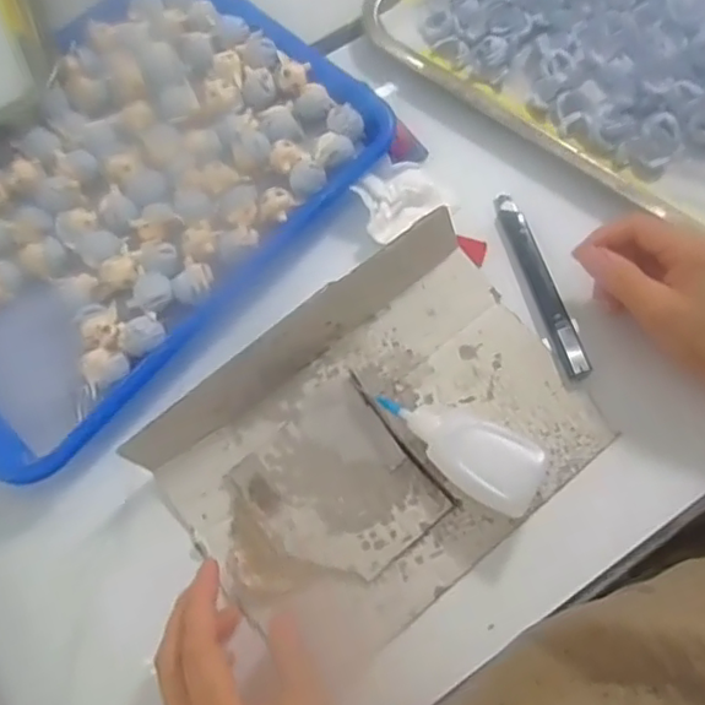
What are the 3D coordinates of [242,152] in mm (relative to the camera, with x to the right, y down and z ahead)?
(-74, -138, 468)

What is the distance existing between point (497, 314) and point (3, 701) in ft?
1.14

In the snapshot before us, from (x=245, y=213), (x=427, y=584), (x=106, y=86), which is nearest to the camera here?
(x=427, y=584)

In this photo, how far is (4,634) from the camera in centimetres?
41.6

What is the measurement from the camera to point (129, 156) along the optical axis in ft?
1.57

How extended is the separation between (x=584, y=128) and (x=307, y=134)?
19.5 centimetres

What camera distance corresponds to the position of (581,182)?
449 millimetres

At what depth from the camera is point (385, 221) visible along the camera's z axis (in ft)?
1.51

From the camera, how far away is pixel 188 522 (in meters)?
0.43

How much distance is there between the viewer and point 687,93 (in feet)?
1.47

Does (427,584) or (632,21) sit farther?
(632,21)

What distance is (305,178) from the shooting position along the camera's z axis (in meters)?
0.46

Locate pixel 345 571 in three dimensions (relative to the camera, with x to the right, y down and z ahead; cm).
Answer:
(-0.2, 12.1, 40.9)

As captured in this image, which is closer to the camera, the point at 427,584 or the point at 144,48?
the point at 427,584

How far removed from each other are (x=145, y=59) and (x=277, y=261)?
185mm

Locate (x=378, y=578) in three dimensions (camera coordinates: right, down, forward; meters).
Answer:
(0.016, 0.125, 0.408)

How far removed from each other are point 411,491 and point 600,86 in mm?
315

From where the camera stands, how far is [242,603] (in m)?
0.41

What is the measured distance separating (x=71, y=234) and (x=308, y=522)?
24.2 cm

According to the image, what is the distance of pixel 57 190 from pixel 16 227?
0.04 metres

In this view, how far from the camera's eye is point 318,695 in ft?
1.25

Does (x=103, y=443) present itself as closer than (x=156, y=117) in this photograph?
Yes

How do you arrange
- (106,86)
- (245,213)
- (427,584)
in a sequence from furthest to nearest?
(106,86) > (245,213) > (427,584)
